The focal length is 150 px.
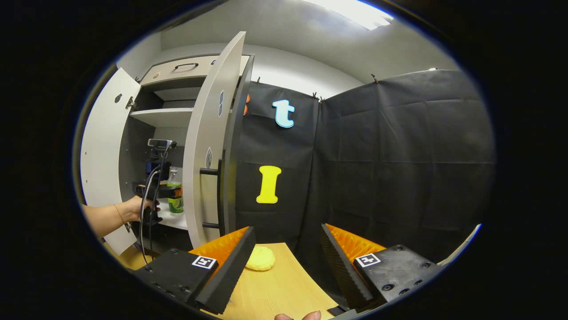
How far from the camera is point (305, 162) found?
1.133m

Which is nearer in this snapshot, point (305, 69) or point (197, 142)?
point (197, 142)

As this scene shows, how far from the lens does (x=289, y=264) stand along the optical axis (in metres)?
0.581

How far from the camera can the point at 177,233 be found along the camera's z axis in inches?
19.69

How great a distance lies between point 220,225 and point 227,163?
205mm

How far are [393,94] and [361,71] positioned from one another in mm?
3260

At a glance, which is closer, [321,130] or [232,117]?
[232,117]

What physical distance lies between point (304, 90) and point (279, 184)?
3.493ft

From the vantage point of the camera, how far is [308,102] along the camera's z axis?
1208 millimetres

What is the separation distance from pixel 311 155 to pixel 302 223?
0.658 meters

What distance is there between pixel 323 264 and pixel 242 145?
1.212 m

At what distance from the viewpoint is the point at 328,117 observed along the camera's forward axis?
1097 mm

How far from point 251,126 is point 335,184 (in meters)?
0.758

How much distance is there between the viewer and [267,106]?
3.445 feet

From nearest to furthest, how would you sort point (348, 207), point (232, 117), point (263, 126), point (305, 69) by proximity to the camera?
point (232, 117) < point (348, 207) < point (263, 126) < point (305, 69)

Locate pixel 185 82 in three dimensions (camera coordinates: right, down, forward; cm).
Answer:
(-39.9, -36.5, 37.2)

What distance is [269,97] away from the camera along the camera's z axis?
3.504 ft

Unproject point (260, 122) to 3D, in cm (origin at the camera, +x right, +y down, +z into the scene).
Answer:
(-18.7, -35.0, 101.7)

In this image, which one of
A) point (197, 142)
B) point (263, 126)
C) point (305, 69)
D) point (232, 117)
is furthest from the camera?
point (305, 69)

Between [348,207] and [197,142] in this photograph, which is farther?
[348,207]

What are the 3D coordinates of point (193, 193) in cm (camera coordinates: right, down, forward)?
(-11.8, 4.3, 15.1)

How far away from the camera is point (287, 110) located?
1097mm

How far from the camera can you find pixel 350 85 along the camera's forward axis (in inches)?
102.29
